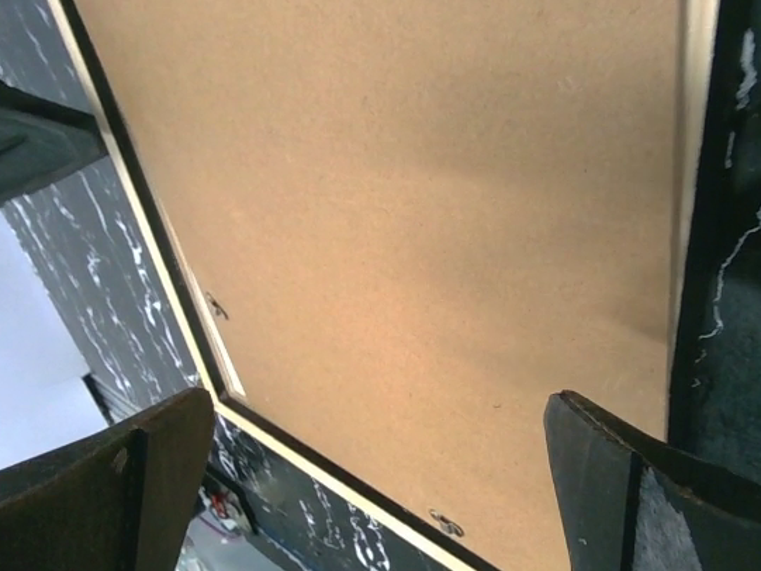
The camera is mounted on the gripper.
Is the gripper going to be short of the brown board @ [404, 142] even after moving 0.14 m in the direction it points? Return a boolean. False
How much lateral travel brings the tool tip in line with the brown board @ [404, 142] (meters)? Right: 0.008 m.
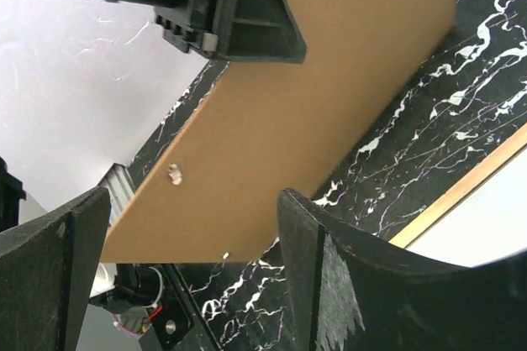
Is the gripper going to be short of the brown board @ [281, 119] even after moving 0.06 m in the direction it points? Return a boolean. True
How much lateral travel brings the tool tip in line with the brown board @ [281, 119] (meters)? Right: 0.073 m.
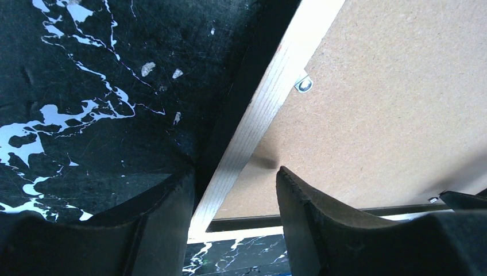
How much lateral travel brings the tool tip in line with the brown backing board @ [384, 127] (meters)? Right: 0.095 m.
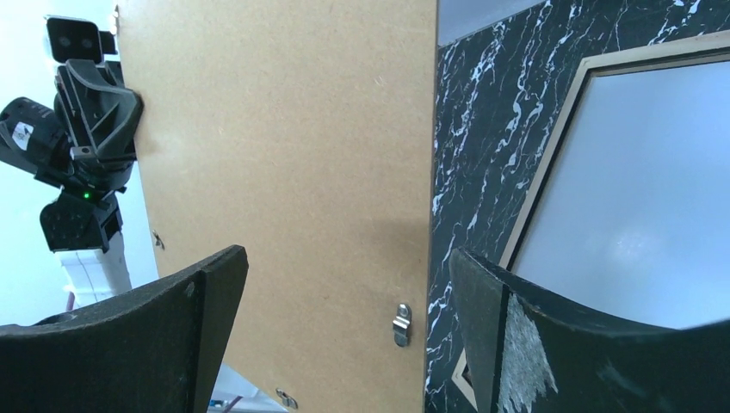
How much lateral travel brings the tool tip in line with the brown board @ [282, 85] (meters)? Left: 0.032 m.
